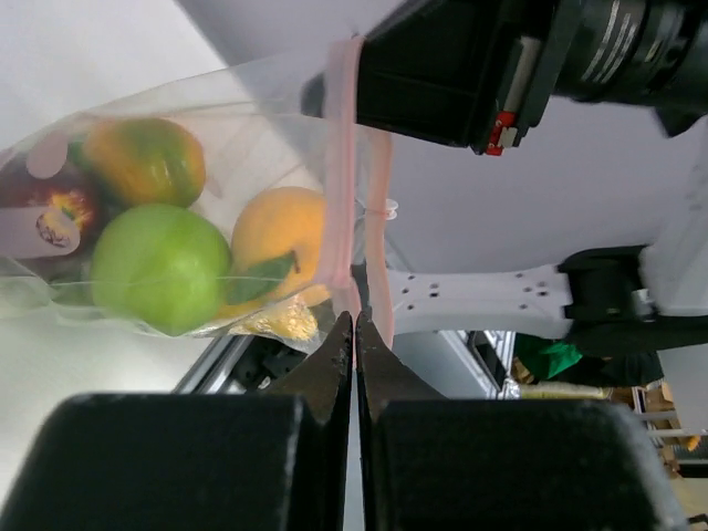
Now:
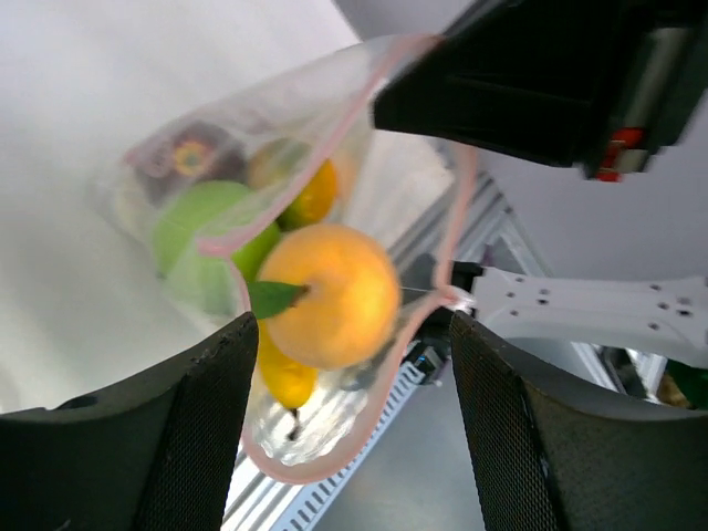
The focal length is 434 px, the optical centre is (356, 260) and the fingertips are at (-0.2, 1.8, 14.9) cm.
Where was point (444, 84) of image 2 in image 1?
[367, 78]
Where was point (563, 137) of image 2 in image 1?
[458, 122]
